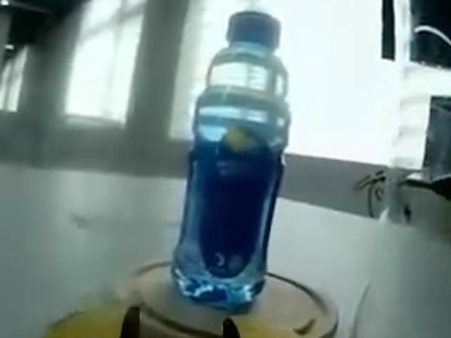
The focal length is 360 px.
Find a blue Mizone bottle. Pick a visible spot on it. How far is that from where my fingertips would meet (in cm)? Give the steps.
Where the fingertips would meet: at (190, 297), depth: about 12.4 cm
Blue Mizone bottle: at (242, 111), depth: about 22.5 cm
Forward = object depth - fingertip depth = 22.5 - 12.4 = 10.1 cm
Right of the fingertips: about 3.1 cm
Down from the fingertips: about -8.0 cm
Distance = sqrt(forward^2 + right^2 + down^2) = sqrt(10.1^2 + 3.1^2 + (-8.0)^2) = 13.3 cm
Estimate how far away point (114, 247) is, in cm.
40.5
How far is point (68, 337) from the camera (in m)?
0.089
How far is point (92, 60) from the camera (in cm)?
365.8
